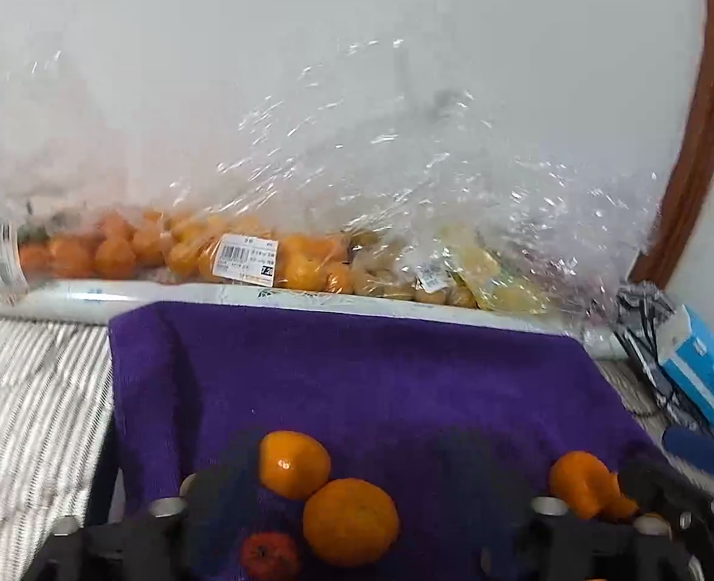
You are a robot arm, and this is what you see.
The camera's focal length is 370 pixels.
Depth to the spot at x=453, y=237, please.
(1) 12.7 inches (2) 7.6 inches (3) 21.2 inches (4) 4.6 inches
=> (1) 12.7 inches
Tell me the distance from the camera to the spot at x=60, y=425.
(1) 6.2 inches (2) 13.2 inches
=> (1) 6.2 inches
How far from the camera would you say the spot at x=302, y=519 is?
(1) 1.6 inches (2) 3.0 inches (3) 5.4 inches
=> (3) 5.4 inches
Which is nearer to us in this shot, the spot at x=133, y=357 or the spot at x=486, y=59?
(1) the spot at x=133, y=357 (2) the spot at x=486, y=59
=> (1) the spot at x=133, y=357
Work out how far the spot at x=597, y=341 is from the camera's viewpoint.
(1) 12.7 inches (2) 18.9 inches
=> (1) 12.7 inches
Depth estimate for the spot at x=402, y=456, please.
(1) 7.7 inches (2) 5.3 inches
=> (1) 7.7 inches
